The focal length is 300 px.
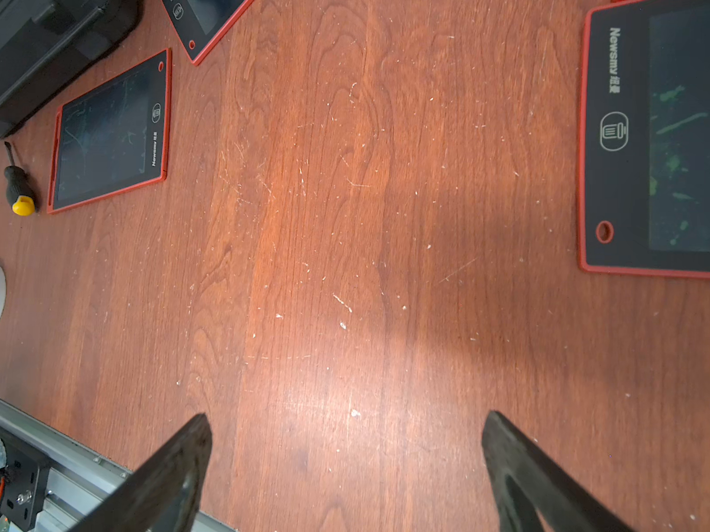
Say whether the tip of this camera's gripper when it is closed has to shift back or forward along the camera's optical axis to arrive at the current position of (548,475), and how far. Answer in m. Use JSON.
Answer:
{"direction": "back", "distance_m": 0.026}

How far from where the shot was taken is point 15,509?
0.313 m

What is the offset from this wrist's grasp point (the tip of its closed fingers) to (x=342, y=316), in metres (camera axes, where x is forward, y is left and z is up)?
(0.119, 0.009, 0.016)

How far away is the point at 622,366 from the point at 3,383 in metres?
0.628

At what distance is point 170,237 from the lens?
11.32 inches

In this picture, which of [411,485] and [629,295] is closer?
[629,295]

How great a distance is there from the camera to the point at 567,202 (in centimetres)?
17.1

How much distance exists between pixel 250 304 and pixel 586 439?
0.758ft

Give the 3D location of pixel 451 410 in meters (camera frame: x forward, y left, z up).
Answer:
(0.182, -0.058, -0.082)

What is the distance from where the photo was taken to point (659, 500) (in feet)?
0.479

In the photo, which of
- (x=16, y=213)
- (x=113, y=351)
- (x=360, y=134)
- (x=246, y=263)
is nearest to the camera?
(x=360, y=134)

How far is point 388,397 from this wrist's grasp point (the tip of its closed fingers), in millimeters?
108

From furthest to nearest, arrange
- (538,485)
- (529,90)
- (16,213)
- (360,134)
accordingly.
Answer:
1. (16,213)
2. (360,134)
3. (529,90)
4. (538,485)

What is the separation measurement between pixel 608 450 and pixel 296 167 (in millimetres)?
256

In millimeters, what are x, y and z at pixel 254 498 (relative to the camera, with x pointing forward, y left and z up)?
(226, 76, -163)

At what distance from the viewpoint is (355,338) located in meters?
0.209

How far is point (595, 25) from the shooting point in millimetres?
173

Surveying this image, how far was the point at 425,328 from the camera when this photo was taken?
193 mm

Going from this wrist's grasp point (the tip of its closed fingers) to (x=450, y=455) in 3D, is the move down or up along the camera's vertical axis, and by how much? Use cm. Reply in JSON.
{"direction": "down", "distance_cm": 5.6}

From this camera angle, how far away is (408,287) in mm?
200

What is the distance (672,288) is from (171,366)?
355mm

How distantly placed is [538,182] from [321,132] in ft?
0.515

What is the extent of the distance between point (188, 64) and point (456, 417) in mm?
383

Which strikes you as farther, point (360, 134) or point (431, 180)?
point (360, 134)

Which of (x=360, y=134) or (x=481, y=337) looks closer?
(x=481, y=337)

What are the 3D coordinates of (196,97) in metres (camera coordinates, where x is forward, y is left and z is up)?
(0.294, 0.158, 0.157)

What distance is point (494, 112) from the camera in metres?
0.190
